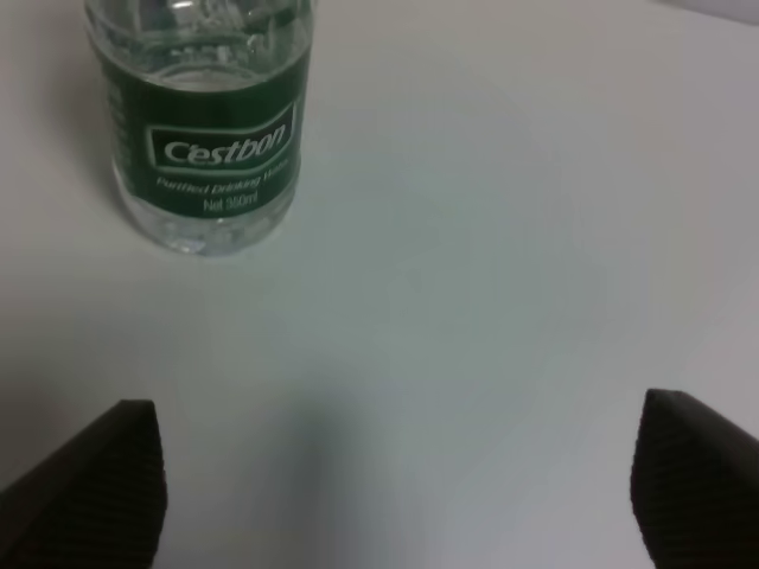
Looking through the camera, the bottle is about 17.8cm away.
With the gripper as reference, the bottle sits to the left.
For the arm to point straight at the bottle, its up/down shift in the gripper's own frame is 5.5cm up.
